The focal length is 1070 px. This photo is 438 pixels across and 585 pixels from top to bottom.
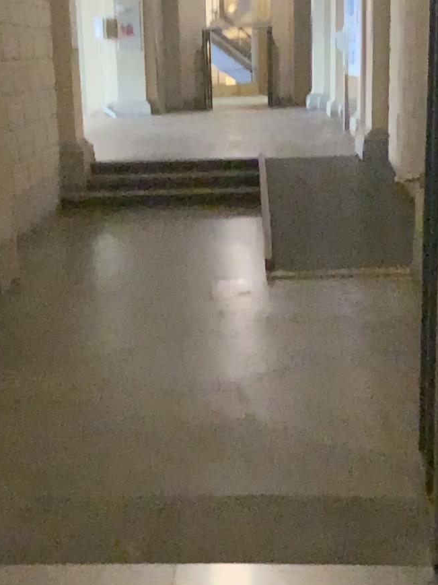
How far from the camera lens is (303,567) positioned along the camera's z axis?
10.1ft

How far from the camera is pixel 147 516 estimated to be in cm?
346

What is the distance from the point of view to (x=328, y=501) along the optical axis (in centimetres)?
356

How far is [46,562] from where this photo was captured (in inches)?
125

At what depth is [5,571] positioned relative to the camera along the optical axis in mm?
3107

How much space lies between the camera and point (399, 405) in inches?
179
